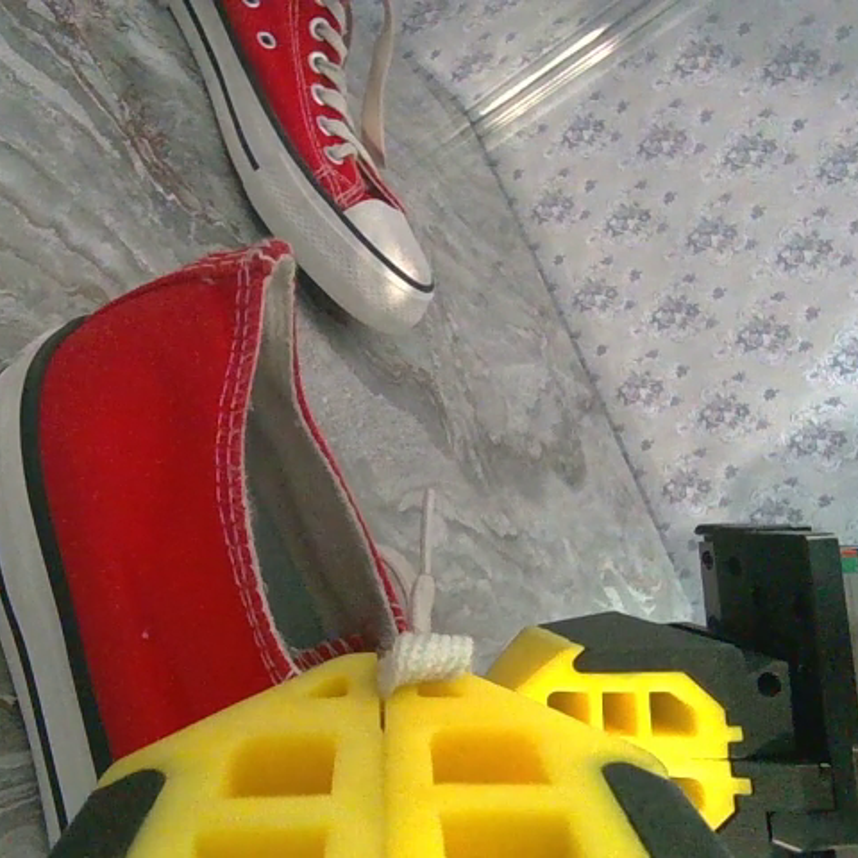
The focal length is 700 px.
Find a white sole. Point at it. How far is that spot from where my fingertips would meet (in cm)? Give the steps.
Where the fingertips would meet: at (374, 693), depth ≈ 9.3 cm
White sole: at (333, 254), depth ≈ 28.3 cm
Ahead = object depth − fingertip depth = 28.3 − 9.3 = 19.0 cm
Right of the fingertips ≈ -1.4 cm
Down from the fingertips ≈ -10.6 cm
Straight-line distance = √(ahead² + right² + down²) = √(19.0² + (-1.4)² + (-10.6)²) = 21.8 cm
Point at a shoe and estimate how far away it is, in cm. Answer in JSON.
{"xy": [174, 553], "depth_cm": 12.9}
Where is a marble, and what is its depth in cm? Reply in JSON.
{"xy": [0, 165], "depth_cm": 19.4}
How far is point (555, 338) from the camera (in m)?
0.663
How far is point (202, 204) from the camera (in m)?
0.269
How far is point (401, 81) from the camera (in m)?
0.603
